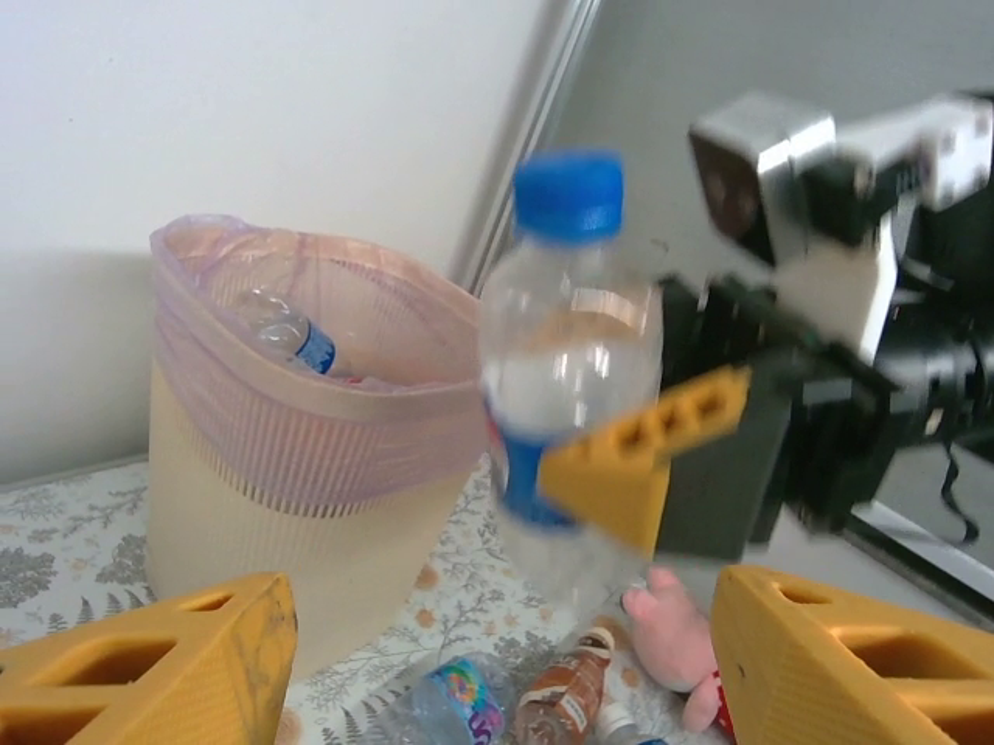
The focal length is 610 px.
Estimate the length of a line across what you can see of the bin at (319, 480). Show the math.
Physical size ≈ 36.9 cm
Edge pixels: (313, 671), (319, 237)
Apparent size = √((319 − 313)² + (671 − 237)²) = 434 px
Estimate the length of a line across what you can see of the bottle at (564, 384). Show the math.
Physical size ≈ 5.4 cm
Edge pixels: (482, 384), (657, 384)
Apparent size = 657 − 482 = 175 px
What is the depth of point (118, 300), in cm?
59.4
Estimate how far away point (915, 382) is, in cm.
19.8
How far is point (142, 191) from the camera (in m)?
0.559
